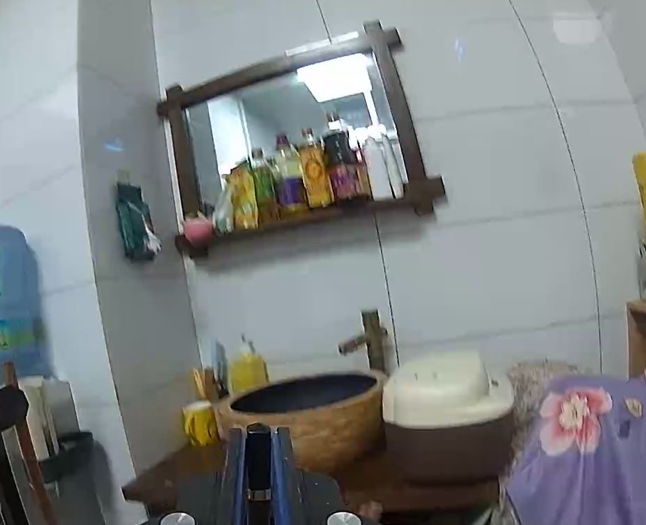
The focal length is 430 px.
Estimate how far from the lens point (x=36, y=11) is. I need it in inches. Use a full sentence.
The distance between the lens and point (x=36, y=11) is 38.8 in.
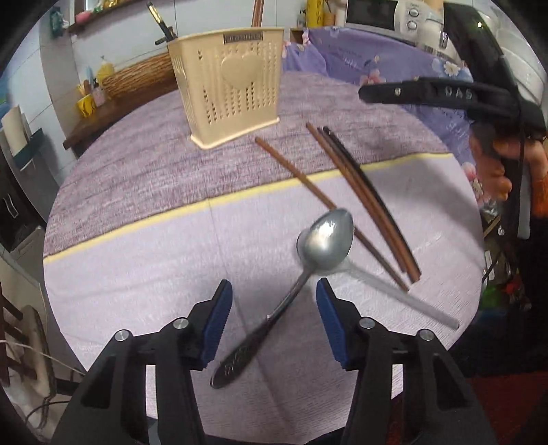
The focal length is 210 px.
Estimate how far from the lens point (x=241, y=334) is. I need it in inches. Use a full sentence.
The distance between the lens and point (x=241, y=334) is 5.0 in.
